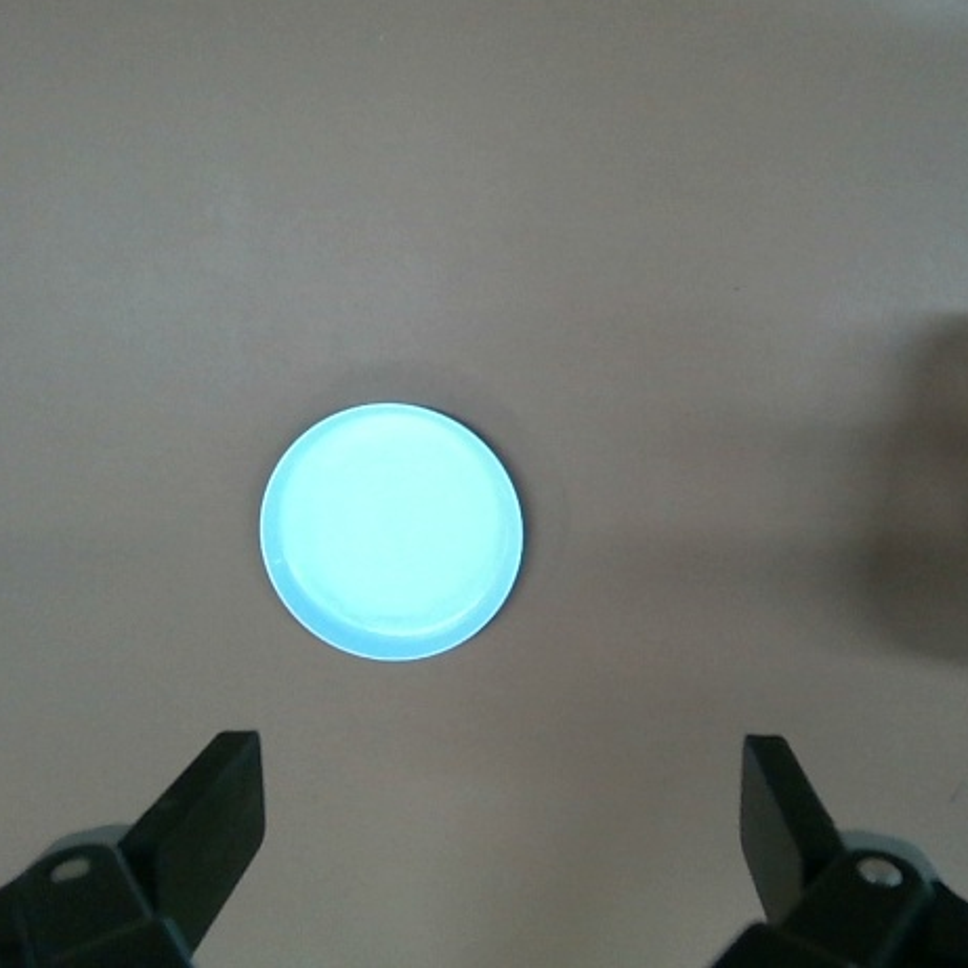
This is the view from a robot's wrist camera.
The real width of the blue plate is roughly 18.8 cm.
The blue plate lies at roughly 58.7 cm from the camera.
